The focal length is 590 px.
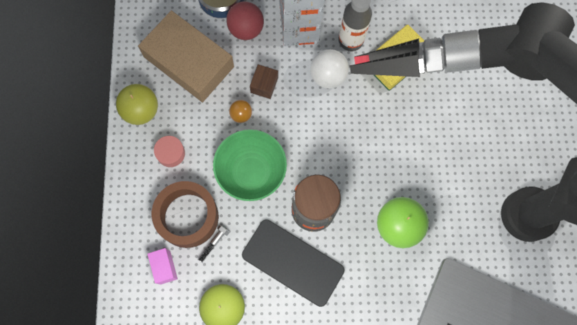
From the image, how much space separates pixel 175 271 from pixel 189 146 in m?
0.21

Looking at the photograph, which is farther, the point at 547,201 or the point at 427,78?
the point at 427,78

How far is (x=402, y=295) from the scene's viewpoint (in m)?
0.96

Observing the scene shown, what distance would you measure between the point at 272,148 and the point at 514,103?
17.36 inches

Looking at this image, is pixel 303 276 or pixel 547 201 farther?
pixel 303 276

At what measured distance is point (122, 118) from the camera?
993mm

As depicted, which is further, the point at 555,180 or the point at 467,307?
the point at 555,180

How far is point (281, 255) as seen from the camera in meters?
0.97

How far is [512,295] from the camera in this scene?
95.6cm

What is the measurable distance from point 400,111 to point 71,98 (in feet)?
3.99

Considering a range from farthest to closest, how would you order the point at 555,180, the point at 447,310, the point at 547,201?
the point at 555,180, the point at 447,310, the point at 547,201

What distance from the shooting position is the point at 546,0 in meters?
1.10

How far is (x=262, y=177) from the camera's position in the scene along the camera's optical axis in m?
1.01

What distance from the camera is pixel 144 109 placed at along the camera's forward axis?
980mm

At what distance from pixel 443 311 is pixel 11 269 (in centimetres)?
132.5

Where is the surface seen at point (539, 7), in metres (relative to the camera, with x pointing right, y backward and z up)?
(0.318, -0.747, 0.196)

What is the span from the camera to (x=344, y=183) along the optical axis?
39.77 inches

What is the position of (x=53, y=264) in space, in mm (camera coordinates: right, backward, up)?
(-691, -1742, -301)

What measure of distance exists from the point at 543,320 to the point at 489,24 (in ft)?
1.73

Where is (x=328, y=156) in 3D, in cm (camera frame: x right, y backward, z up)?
(7.0, -102.2, 1.1)

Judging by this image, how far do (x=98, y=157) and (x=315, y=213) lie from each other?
45.00 inches

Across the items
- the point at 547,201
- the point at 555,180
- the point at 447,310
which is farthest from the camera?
the point at 555,180

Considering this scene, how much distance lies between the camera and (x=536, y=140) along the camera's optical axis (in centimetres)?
103.5
